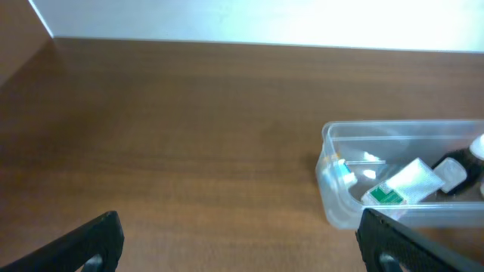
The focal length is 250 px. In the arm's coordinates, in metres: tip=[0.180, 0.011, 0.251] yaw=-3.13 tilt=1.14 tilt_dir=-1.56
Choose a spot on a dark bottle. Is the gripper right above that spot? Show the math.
Dark bottle: at (457, 168)
Spot straight below the gripper: below the picture
Offset right in the picture ≈ 0.315 m
Offset up in the picture ≈ 0.155 m
Picture right, in the arm's axes = (cos(yaw), sin(yaw)) = (cos(-3.13), sin(-3.13)) = (-1.000, -0.012)
Picture up, in the arm's axes = (-sin(yaw), cos(yaw)) = (0.012, -1.000)
Move = offset right × picture right + offset up × picture up = 0.315 × (-1.000, -0.012) + 0.155 × (0.012, -1.000) = (-0.313, -0.159) m
Goal = tip + move = (0.180, 0.011) + (-0.313, -0.159) = (-0.133, -0.148) m
Distance to move = √((-0.313)² + (-0.159)²) = 0.351 m
Lined up (within 0.02 m)? 0.351 ≥ 0.02, so no
